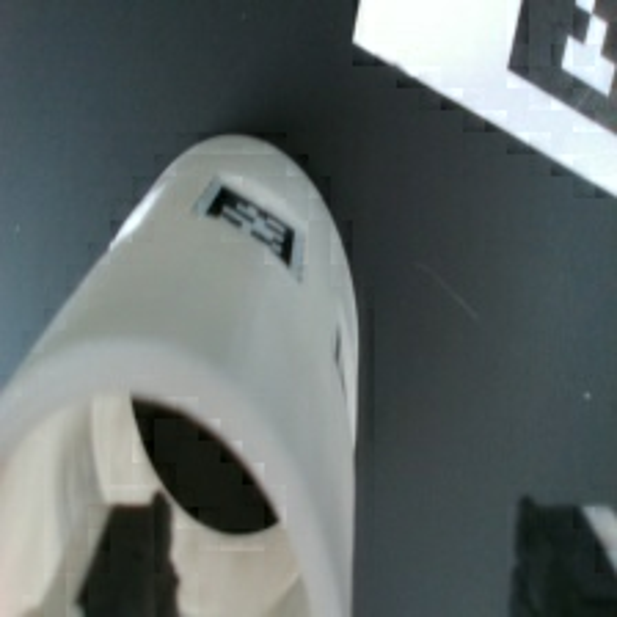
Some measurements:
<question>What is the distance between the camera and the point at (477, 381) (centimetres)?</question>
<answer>16.4 centimetres</answer>
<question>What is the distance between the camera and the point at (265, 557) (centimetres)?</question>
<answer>16.0 centimetres</answer>
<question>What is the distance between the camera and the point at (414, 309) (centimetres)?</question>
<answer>16.0 centimetres</answer>
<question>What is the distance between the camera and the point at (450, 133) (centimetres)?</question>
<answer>15.3 centimetres</answer>
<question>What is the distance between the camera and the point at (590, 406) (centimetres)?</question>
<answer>16.6 centimetres</answer>
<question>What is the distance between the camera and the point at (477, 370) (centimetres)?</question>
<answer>16.3 centimetres</answer>
